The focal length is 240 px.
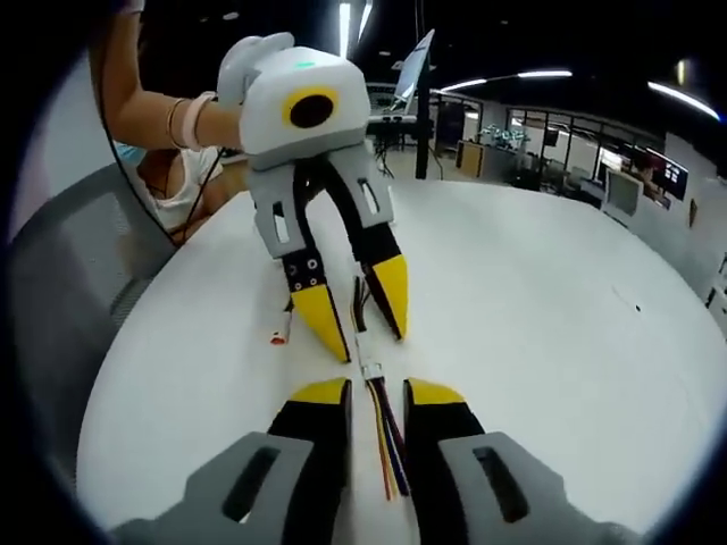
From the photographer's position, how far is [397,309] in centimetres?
14.1

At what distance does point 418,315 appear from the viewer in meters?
0.172

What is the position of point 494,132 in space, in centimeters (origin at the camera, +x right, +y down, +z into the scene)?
(271.2, -313.1, 404.9)

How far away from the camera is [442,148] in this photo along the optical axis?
467.9cm

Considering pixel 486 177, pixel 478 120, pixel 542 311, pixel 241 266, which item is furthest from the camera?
pixel 478 120

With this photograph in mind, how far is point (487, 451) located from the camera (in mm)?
49

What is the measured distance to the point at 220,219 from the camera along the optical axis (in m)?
0.344

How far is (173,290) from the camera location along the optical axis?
18.7 centimetres

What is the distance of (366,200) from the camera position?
0.467 feet

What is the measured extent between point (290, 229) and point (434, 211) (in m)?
0.274

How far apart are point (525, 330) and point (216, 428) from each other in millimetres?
217

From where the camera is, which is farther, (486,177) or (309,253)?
(486,177)

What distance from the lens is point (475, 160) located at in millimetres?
3956

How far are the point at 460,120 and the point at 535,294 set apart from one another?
5805 millimetres

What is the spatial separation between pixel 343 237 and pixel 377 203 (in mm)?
135

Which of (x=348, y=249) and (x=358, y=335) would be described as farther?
(x=348, y=249)

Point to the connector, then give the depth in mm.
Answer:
(370,370), 129 mm

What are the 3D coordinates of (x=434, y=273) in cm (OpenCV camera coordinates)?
(5.9, -0.1, 21.6)
